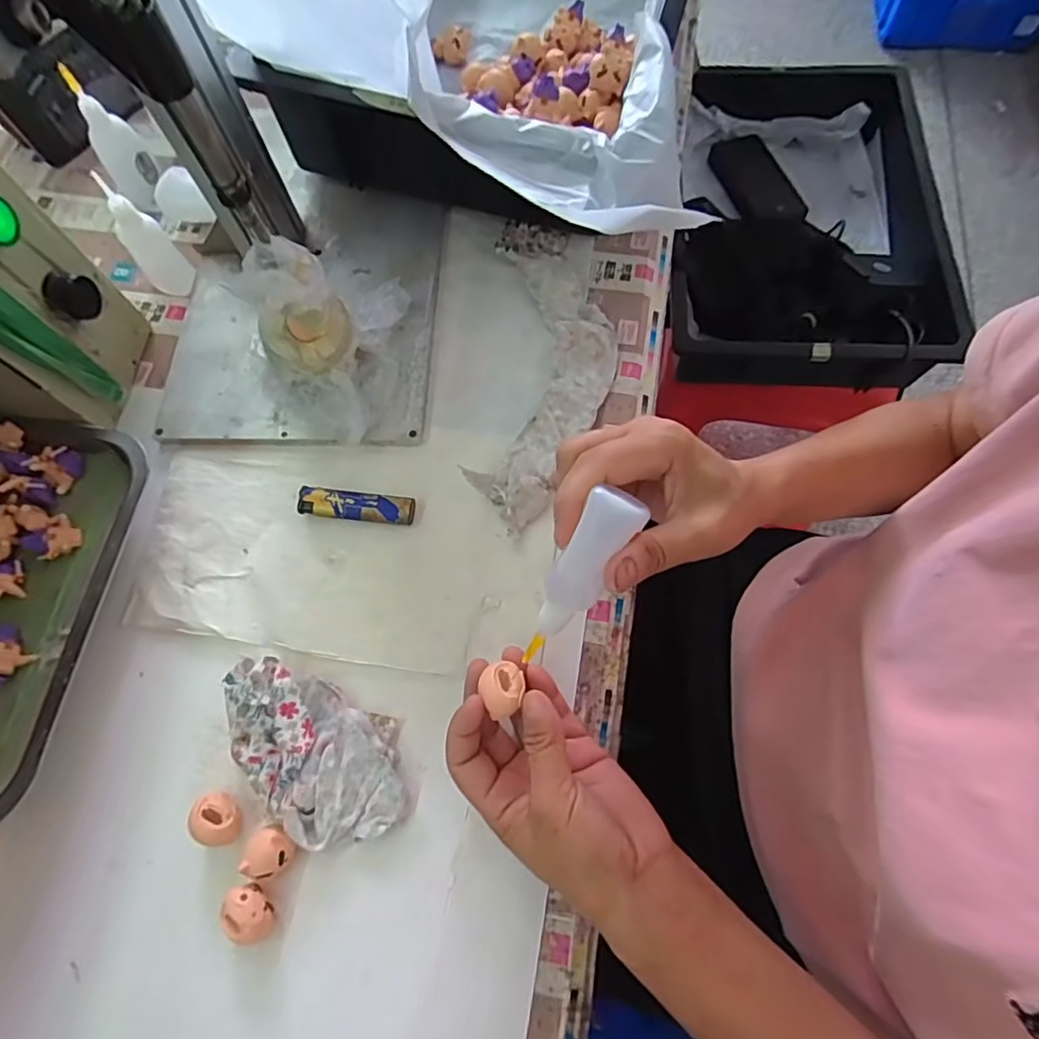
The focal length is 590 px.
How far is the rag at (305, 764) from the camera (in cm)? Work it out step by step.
Endpoints: (225, 674), (384, 833)
Real span ≈ 13.8 cm
Span in pixels = sqrt((384 - 225)^2 + (833 - 674)^2) = 225 px
Depth = focal length * real span / span in pixels = 590 * 13.8 / 225 = 36.2 cm
